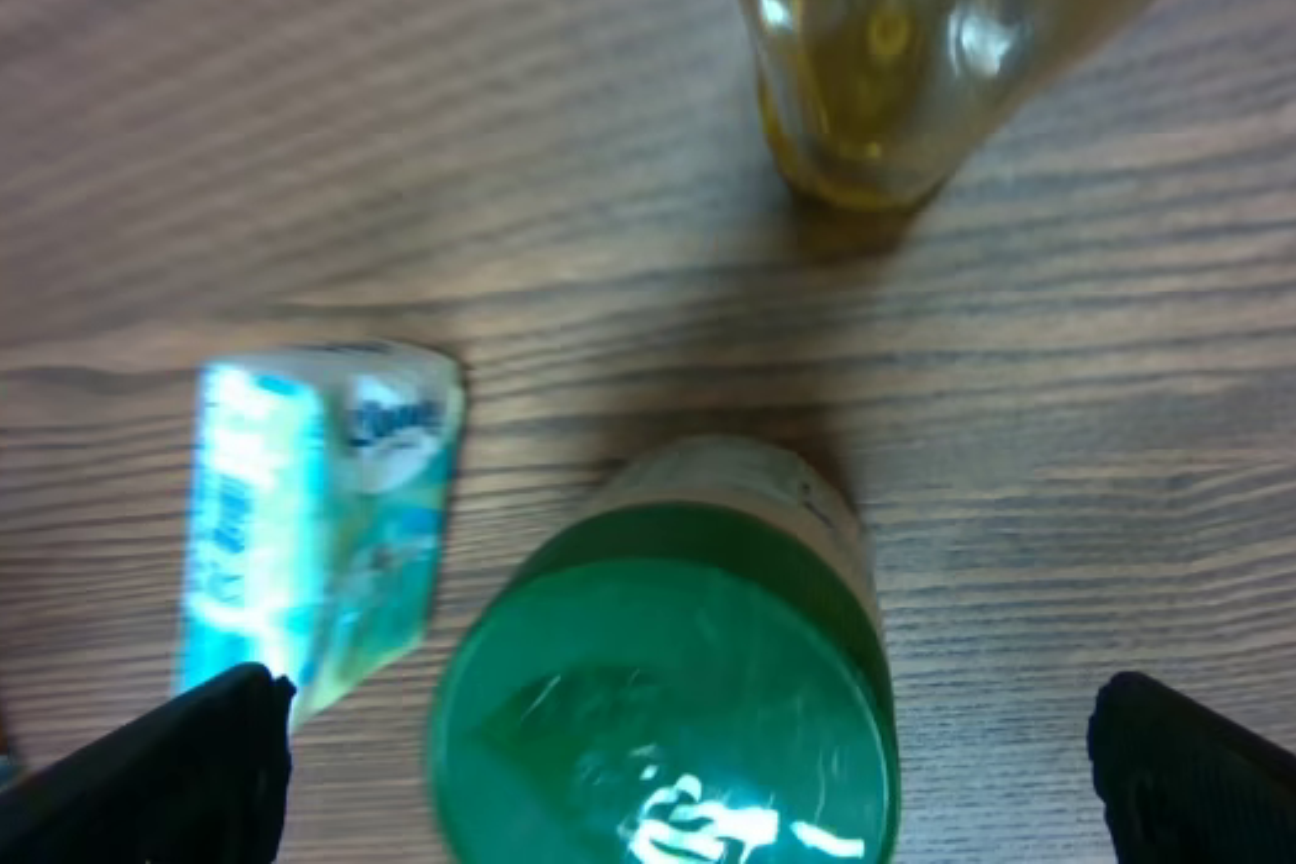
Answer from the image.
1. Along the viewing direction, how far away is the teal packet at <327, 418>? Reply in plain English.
About 141 mm from the camera.
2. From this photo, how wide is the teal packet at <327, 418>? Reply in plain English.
Best guess: 55 mm.
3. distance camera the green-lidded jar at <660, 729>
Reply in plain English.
I'd estimate 106 mm.
